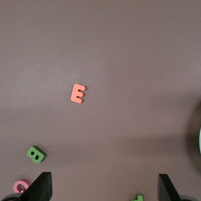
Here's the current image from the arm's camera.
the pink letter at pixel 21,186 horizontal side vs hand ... Left.
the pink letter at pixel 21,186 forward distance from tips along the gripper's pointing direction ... 18.9 cm.
